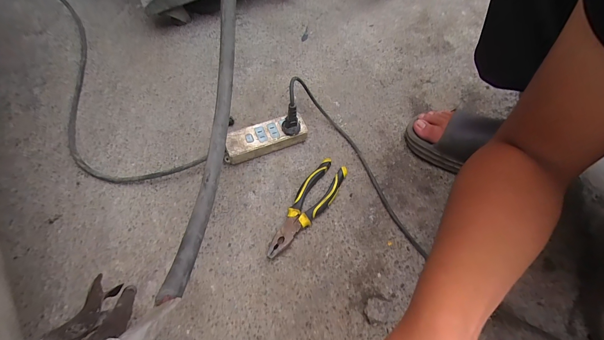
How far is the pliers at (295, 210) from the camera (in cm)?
45.1
